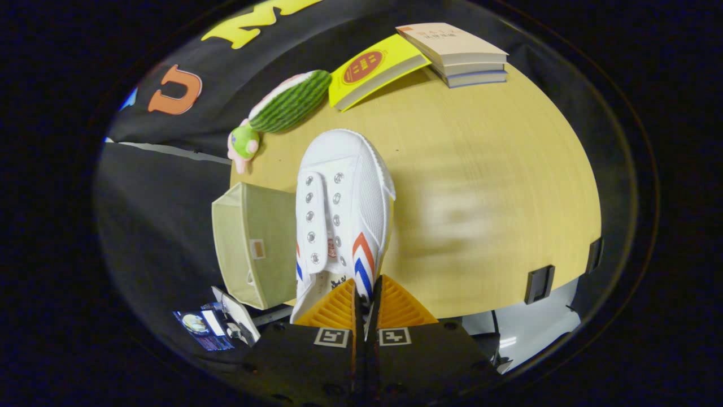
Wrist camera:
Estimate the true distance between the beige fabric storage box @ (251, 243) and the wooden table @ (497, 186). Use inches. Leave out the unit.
17.9
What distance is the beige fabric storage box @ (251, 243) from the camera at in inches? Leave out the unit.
10.8
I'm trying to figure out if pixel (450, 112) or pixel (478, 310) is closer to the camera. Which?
pixel (478, 310)
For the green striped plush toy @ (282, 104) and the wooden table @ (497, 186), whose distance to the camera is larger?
green striped plush toy
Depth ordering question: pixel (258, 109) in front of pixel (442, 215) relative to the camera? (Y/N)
N.
